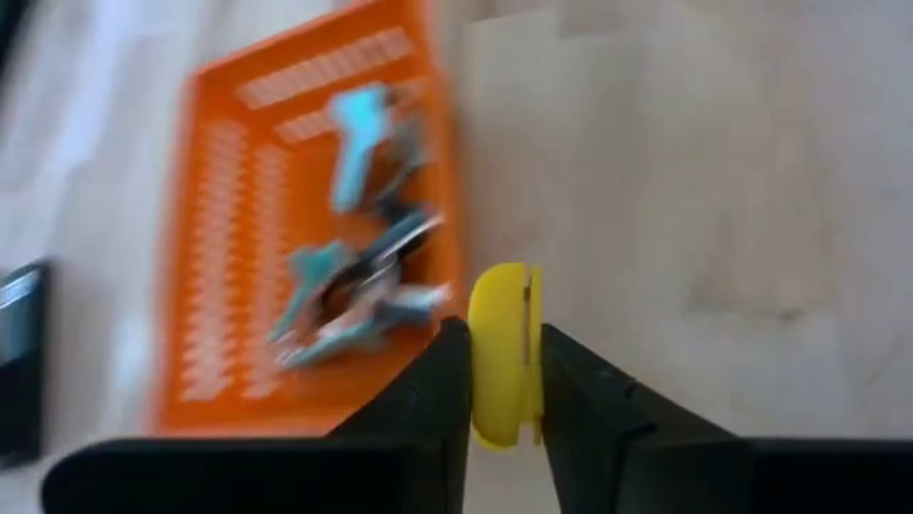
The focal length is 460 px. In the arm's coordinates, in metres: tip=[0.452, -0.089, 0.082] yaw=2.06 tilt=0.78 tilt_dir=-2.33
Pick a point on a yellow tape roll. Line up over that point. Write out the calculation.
Yellow tape roll: pixel (500, 343)
Spot straight below the gripper: (503, 340)
Offset right in the picture ~ 0.002 m
Offset up in the picture ~ -0.003 m
Picture right, in the arm's axes = (cos(yaw), sin(yaw)) = (cos(2.06), sin(2.06)) = (-0.470, 0.883)
Picture up, in the arm's axes = (-sin(yaw), cos(yaw)) = (-0.883, -0.470)
Move = offset right * picture right + offset up * picture up = 0.002 * (-0.470, 0.883) + (-0.003) * (-0.883, -0.470) = (0.002, 0.003) m
Target = tip + move = (0.452, -0.089) + (0.002, 0.003) = (0.454, -0.086) m
Length of the move = sqrt(0.002**2 + 0.003**2) = 0.004 m
Lined up before moving (within 0.02 m)? 0.004 < 0.02, so yes
